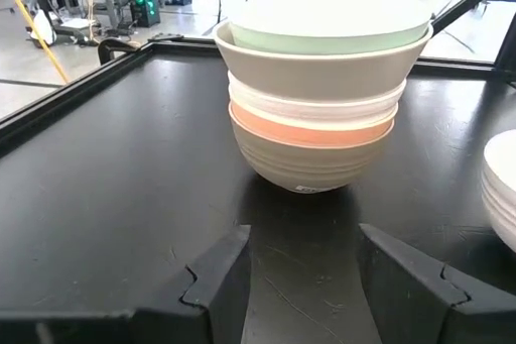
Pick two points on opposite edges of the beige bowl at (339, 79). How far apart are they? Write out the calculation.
Real span: about 13.1 cm
Opposite edges: (225, 61), (413, 64)
Span in pixels = sqrt((413 - 225)^2 + (64 - 61)^2) = 188 px
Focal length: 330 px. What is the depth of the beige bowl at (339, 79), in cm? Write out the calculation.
Depth = focal length * real span / span in pixels = 330 * 13.1 / 188 = 23.0 cm
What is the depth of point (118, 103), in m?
0.488
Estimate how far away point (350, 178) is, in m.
0.276
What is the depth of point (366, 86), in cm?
21.7
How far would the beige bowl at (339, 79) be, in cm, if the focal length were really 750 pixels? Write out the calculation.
Depth = focal length * real span / span in pixels = 750 * 13.1 / 188 = 52.3 cm
